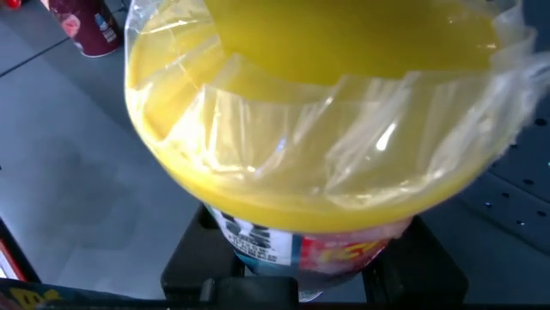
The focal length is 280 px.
(1) What depth does the camera see the spot at pixel x=70, y=18 at? Use centimeters.
Solution: 34.1 cm
(2) Work out which of the spot at pixel x=115, y=110 and the spot at pixel x=528, y=170 is closer to the camera.
Solution: the spot at pixel x=528, y=170
(3) Can you measure the spot at pixel x=104, y=116 to the spot at pixel x=38, y=109? Use centimeters.
Solution: 9.4 cm
(4) the depth at the spot at pixel x=38, y=109? Use centimeters.
Solution: 35.5 cm
(5) The spot at pixel x=70, y=271 and the spot at pixel x=104, y=116: which of them is farther from the lens?
Solution: the spot at pixel x=104, y=116
